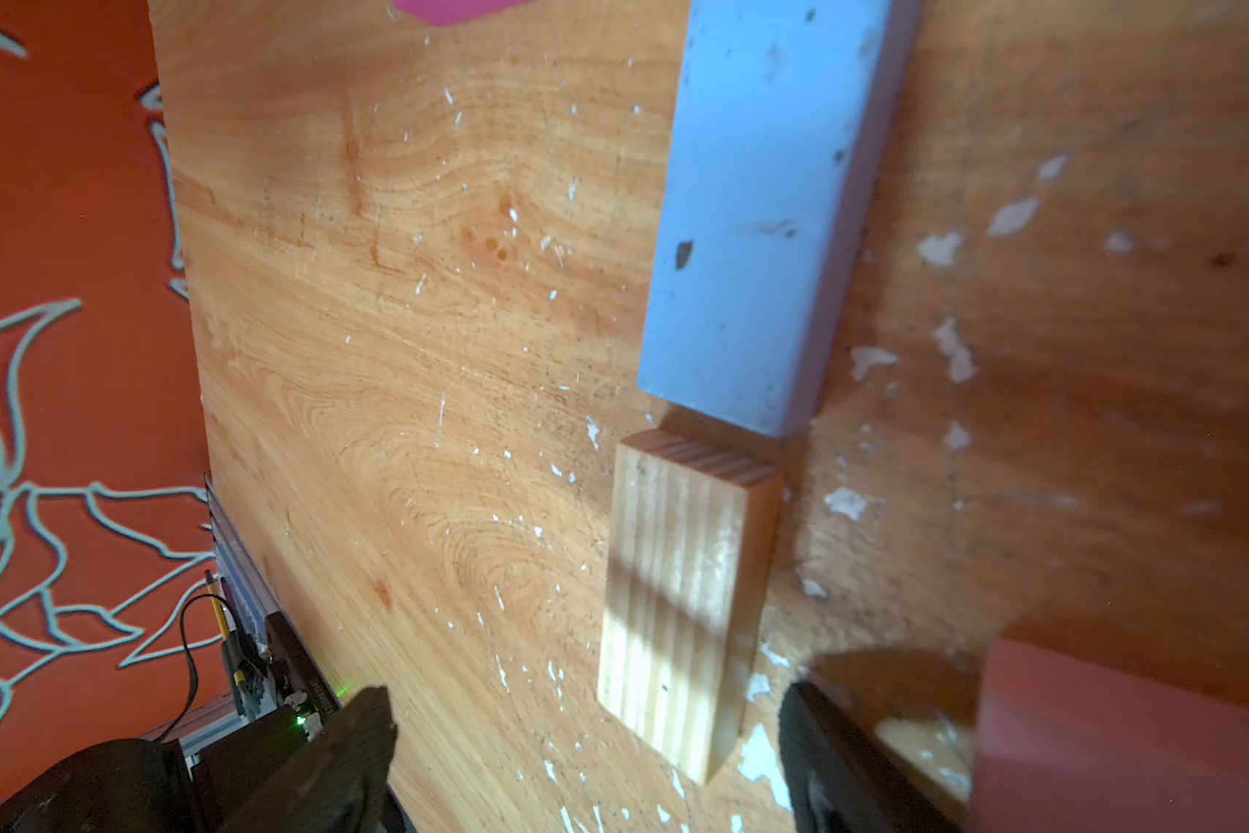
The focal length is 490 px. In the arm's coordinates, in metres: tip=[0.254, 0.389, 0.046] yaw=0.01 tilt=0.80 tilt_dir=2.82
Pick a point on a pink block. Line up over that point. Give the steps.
Pink block: at (1131, 779)
Going straight down, the gripper lands at: (638, 676)
Offset right in the image ≈ 0.068 m
Offset up in the image ≈ 0.021 m (measured parallel to the ground, though from here the point appears below the landing spot)
Image right, in the arm's axes = (cos(yaw), sin(yaw)) = (cos(0.01), sin(0.01)) = (1.000, 0.010)
Image up, in the arm's axes = (-sin(yaw), cos(yaw)) = (-0.010, 1.000)
Move = offset right · image right + offset up · image up = 0.068 · (1.000, 0.010) + 0.021 · (-0.010, 1.000) = (0.068, 0.022) m
Target = tip + move = (0.254, 0.389) + (0.068, 0.022) = (0.322, 0.411) m
Distance to move = √(0.068² + 0.022²) = 0.071 m
Already lined up (within 0.02 m)? 0.071 ≥ 0.02, so no
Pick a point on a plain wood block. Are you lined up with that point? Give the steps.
Plain wood block: at (695, 494)
Going straight down, the gripper lands at: (638, 676)
Offset right in the image ≈ 0.011 m
Offset up in the image ≈ 0.040 m
Image right, in the arm's axes = (cos(yaw), sin(yaw)) = (cos(0.01), sin(0.01)) = (1.000, 0.010)
Image up, in the arm's axes = (-sin(yaw), cos(yaw)) = (-0.010, 1.000)
Move = offset right · image right + offset up · image up = 0.011 · (1.000, 0.010) + 0.040 · (-0.010, 1.000) = (0.011, 0.040) m
Target = tip + move = (0.254, 0.389) + (0.011, 0.040) = (0.265, 0.429) m
Distance to move = √(0.011² + 0.040²) = 0.041 m
Lined up (within 0.02 m)? 0.041 ≥ 0.02, so no
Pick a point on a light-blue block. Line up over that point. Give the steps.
Light-blue block: at (792, 71)
Going straight down, the gripper lands at: (638, 676)
Offset right in the image ≈ 0.023 m
Offset up in the image ≈ 0.100 m
Image right, in the arm's axes = (cos(yaw), sin(yaw)) = (cos(0.01), sin(0.01)) = (1.000, 0.010)
Image up, in the arm's axes = (-sin(yaw), cos(yaw)) = (-0.010, 1.000)
Move = offset right · image right + offset up · image up = 0.023 · (1.000, 0.010) + 0.100 · (-0.010, 1.000) = (0.022, 0.100) m
Target = tip + move = (0.254, 0.389) + (0.022, 0.100) = (0.276, 0.489) m
Distance to move = √(0.022² + 0.100²) = 0.102 m
Already lined up (within 0.02 m)? 0.102 ≥ 0.02, so no
